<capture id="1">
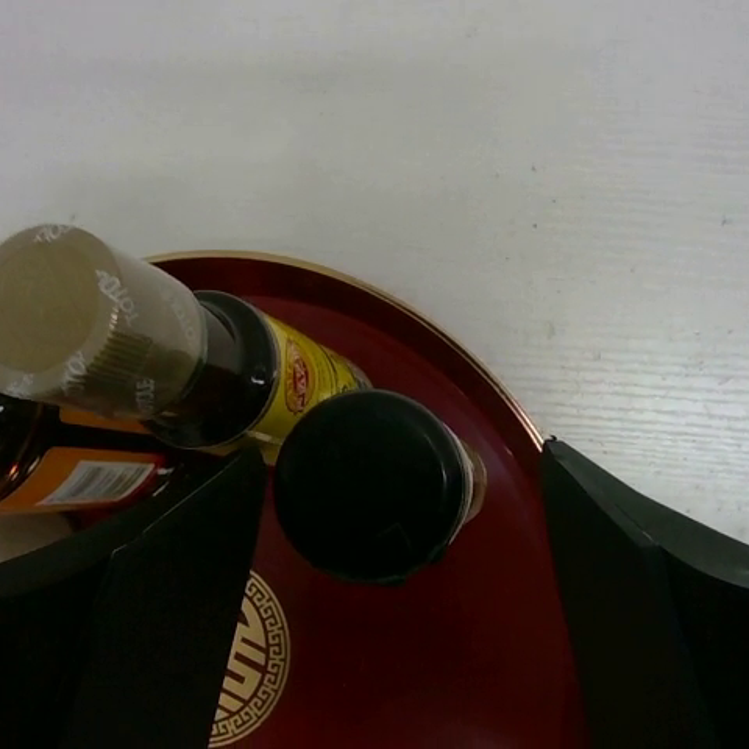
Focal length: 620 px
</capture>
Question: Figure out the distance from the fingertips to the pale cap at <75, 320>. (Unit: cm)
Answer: 8.0 cm

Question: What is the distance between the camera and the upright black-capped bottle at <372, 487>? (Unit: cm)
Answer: 12.5 cm

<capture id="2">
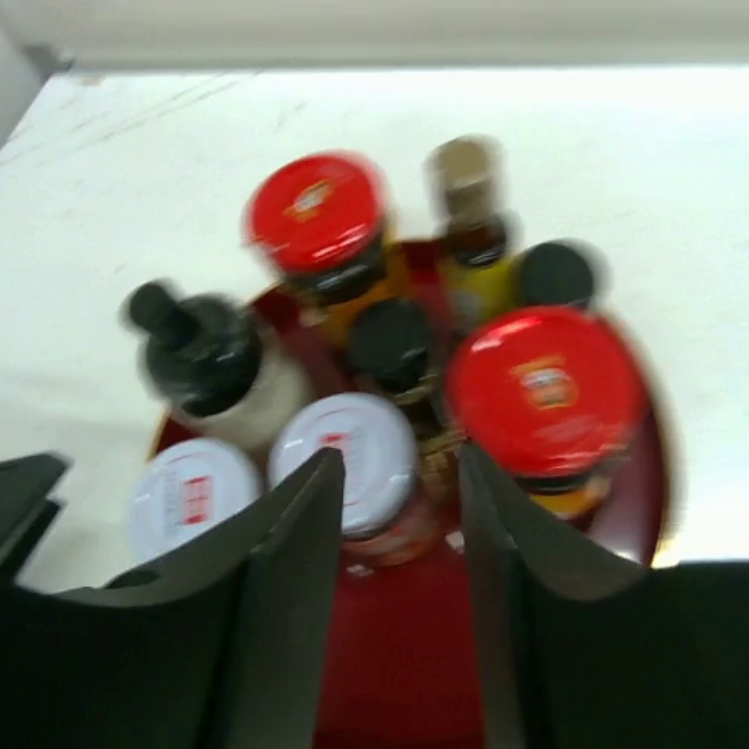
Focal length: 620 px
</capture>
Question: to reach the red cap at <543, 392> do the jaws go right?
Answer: yes

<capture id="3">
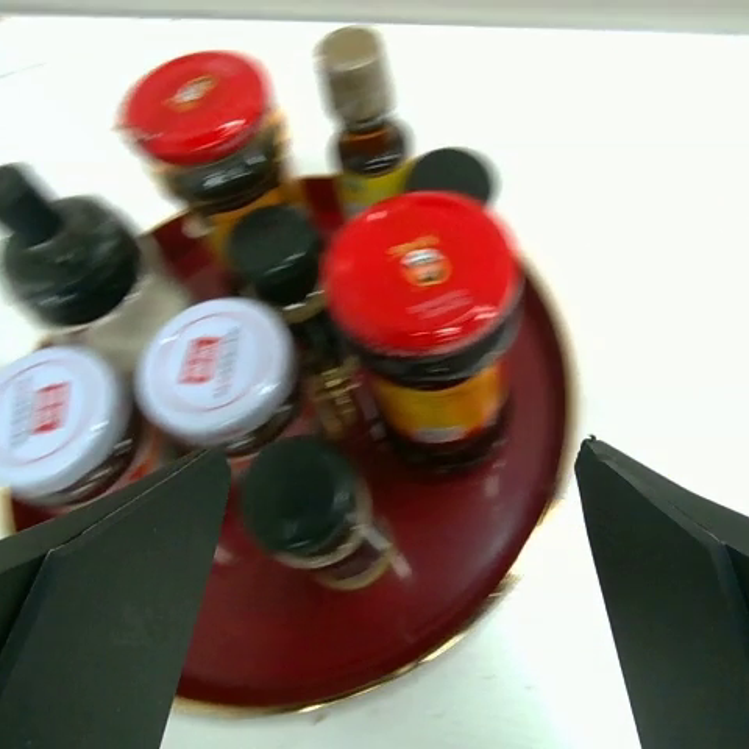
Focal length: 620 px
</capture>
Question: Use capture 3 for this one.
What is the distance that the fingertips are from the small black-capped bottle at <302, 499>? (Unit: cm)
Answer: 5.2 cm

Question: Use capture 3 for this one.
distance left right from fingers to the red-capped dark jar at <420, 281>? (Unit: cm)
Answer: 0.5 cm to the right

